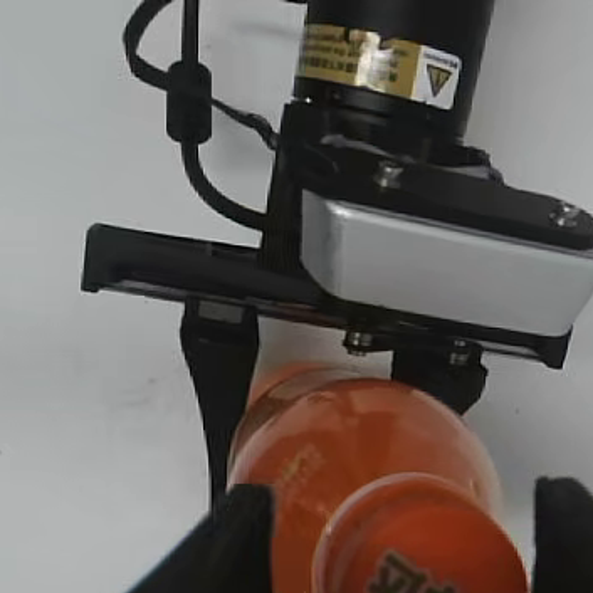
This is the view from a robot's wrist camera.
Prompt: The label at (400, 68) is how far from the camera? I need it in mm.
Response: 286 millimeters

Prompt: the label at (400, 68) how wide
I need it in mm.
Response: 16 millimeters

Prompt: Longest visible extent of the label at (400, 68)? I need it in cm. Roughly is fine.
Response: 6 centimeters

